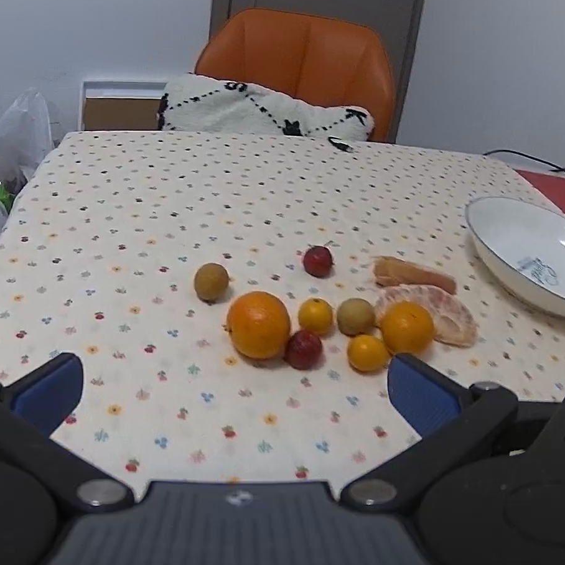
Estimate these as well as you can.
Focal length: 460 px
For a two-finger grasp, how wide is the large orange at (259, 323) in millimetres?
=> about 41 mm
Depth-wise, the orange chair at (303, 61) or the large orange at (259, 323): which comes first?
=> the large orange
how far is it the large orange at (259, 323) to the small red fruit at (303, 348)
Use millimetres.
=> about 34 mm
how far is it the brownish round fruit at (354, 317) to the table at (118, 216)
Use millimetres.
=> about 240 mm
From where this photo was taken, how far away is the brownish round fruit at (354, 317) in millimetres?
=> about 314 mm
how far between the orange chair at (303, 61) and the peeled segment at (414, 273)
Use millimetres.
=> about 866 mm
